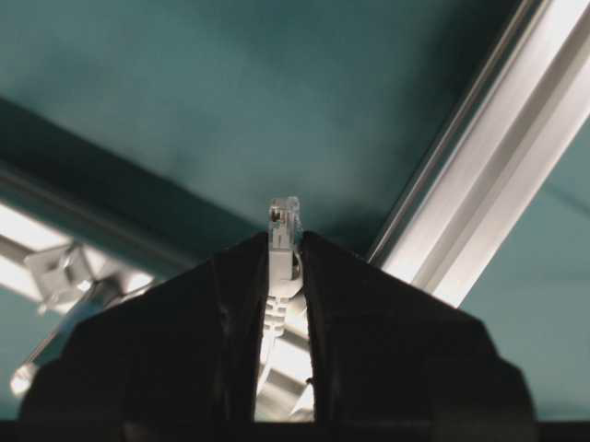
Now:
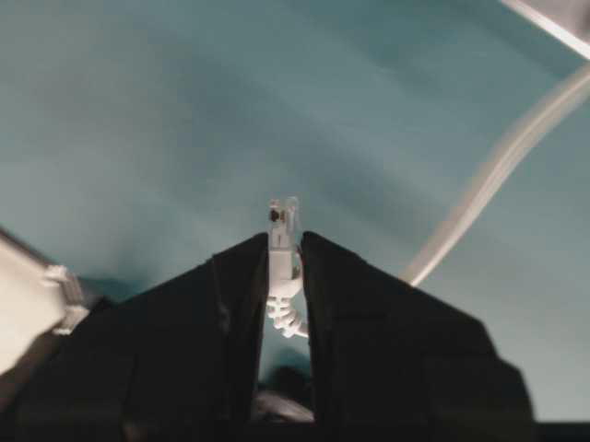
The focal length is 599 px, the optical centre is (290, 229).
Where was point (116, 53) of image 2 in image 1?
out of view
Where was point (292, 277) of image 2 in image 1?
moved
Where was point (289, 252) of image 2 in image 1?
moved
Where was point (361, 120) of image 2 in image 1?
out of view
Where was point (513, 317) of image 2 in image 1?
out of view
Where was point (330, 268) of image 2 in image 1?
on the gripper
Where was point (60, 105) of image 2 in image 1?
out of view
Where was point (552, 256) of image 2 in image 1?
out of view
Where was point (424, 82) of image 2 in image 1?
out of view
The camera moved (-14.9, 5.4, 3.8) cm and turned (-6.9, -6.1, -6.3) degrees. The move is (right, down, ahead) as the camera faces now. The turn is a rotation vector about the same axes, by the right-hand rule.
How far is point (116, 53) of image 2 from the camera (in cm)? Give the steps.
Same point in image 1: out of view, so can't triangulate
Depth ≈ 23.7 cm
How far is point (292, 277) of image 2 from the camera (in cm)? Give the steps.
Same point in image 1: it moved, so can't triangulate
Depth ≈ 16.0 cm
